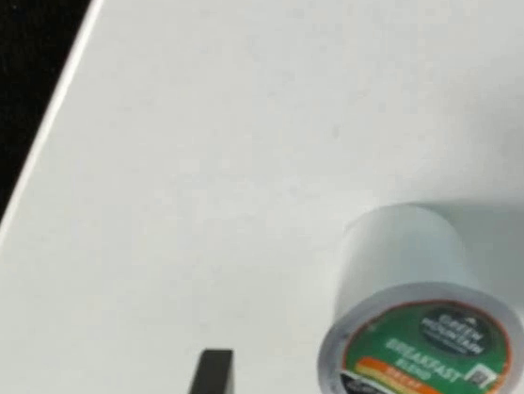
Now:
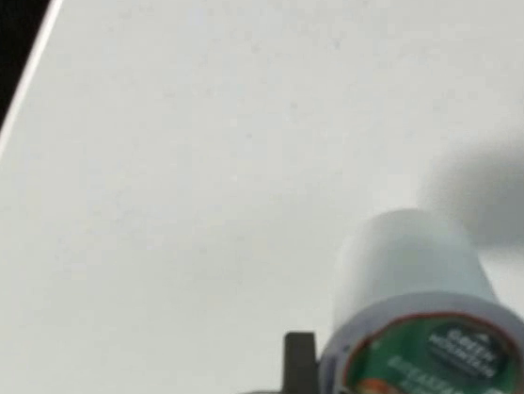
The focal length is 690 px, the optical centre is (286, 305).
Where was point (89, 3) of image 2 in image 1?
[82, 96]
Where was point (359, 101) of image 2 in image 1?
[354, 184]
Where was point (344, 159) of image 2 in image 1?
[341, 239]
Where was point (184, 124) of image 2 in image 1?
[179, 208]
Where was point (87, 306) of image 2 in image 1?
[84, 381]
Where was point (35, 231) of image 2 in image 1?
[30, 310]
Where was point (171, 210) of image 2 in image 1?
[167, 289]
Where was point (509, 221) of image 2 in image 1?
[509, 296]
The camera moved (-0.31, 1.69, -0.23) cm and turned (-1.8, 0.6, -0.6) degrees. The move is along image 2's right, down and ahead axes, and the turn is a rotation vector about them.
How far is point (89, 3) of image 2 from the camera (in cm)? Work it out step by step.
Same point in image 1: (82, 96)
Lens distortion: small
Corrected for the turn = (82, 96) rotated by (1.8, -0.6, 0.6) degrees = (74, 69)
Parallax in y = 69 − 3 = 66 px
Pixels from centre = 69 − 305 = -236 px
Depth = (focal length × move down − pixels from centre × move ahead) ÷ parallax = (690 × 1.69 − (-236) × (-0.23)) ÷ 66 = (1166.1 − 54.28) ÷ 66 = 1111.82 ÷ 66 = 16.8 cm
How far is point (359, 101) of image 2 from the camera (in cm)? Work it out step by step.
Same point in image 1: (354, 184)
Lens distortion: small
Corrected for the turn = (354, 184) rotated by (1.8, -0.6, 0.6) degrees = (348, 162)
Parallax in y = 162 − 101 = 61 px
Pixels from centre = 162 − 305 = -143 px
Depth = (focal length × move down − pixels from centre × move ahead) ÷ parallax = (690 × 1.69 − (-143) × (-0.23)) ÷ 61 = (1166.1 − 32.89) ÷ 61 = 1133.21 ÷ 61 = 18.6 cm
